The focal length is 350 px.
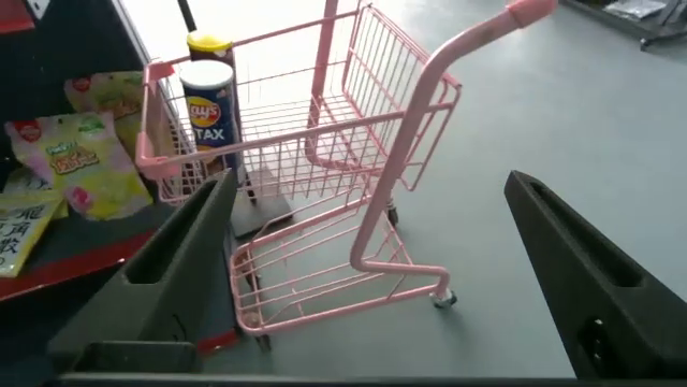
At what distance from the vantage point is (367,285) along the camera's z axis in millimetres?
1133

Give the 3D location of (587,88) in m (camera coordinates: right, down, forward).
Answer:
(1.316, -0.574, 1.889)

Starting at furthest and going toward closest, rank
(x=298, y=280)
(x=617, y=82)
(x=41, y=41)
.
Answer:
(x=617, y=82) → (x=298, y=280) → (x=41, y=41)

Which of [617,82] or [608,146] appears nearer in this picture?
[608,146]

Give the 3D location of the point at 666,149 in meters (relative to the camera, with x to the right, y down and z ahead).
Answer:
(1.438, -0.204, 1.572)

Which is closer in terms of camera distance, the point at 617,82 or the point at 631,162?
the point at 631,162

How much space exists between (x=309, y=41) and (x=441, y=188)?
157.6cm

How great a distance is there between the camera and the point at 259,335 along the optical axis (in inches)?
37.61

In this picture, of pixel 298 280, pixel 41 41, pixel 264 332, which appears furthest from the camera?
pixel 298 280

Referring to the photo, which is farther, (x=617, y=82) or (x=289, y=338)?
(x=617, y=82)

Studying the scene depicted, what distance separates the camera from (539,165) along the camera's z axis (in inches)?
59.67

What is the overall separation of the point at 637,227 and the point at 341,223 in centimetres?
108.7

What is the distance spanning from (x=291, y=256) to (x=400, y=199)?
477 mm

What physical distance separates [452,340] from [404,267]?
1.252 feet

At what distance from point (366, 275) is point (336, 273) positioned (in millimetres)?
99

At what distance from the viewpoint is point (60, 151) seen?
60.0cm

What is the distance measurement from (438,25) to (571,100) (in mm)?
1130

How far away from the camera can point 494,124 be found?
66.57 inches

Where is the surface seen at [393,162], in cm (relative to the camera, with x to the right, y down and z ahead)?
(7.8, -5.0, 54.1)

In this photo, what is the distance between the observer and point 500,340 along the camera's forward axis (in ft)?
3.411

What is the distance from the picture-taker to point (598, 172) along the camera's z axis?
148.6 centimetres

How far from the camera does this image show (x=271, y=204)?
1380 millimetres

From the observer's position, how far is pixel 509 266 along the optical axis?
1.198m
